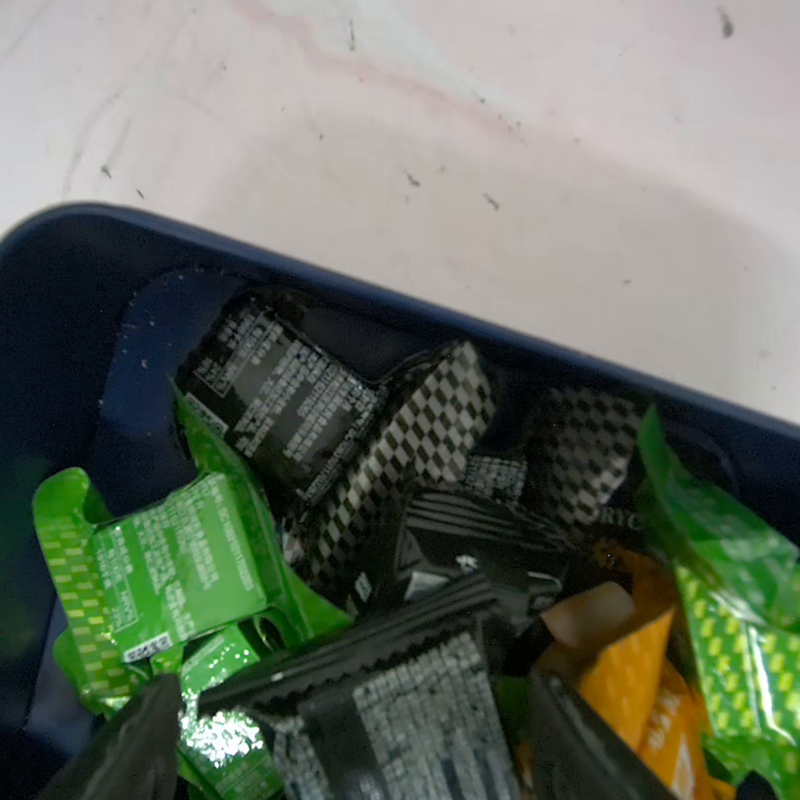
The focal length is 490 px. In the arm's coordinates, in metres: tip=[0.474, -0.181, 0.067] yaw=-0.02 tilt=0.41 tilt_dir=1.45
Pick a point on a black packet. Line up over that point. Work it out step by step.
Black packet: at (390, 748)
Going straight down, the gripper lands at: (354, 701)
Gap right in the picture ≈ 0.006 m
Gap up in the picture ≈ -0.004 m
Picture right, in the arm's axes = (cos(yaw), sin(yaw)) = (cos(-0.02), sin(-0.02)) = (1.000, -0.020)
Picture up, in the arm's axes = (-sin(yaw), cos(yaw)) = (0.020, 1.000)
Move = gap right × picture right + gap up × picture up = 0.006 × (1.000, -0.020) + (-0.004) × (0.020, 1.000) = (0.006, -0.004) m
New position = tip + move = (0.474, -0.181) + (0.006, -0.004) = (0.480, -0.185) m
Length of the move = √(0.006² + (-0.004)²) = 0.007 m
Lined up before the move (within 0.02 m)? 0.007 < 0.02, so yes
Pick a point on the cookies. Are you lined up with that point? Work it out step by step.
Cookies: at (337, 460)
Going straight down, the gripper lands at: (354, 701)
Gap right in the picture ≈ -0.003 m
Gap up in the picture ≈ 0.041 m
Picture right, in the arm's axes = (cos(yaw), sin(yaw)) = (cos(-0.02), sin(-0.02)) = (1.000, -0.020)
Picture up, in the arm's axes = (-sin(yaw), cos(yaw)) = (0.020, 1.000)
Move = gap right × picture right + gap up × picture up = -0.003 × (1.000, -0.020) + 0.041 × (0.020, 1.000) = (-0.002, 0.041) m
New position = tip + move = (0.474, -0.181) + (-0.002, 0.041) = (0.472, -0.140) m
Length of the move = √((-0.002)² + 0.041²) = 0.041 m
Lined up (within 0.02 m)? 0.041 ≥ 0.02, so no
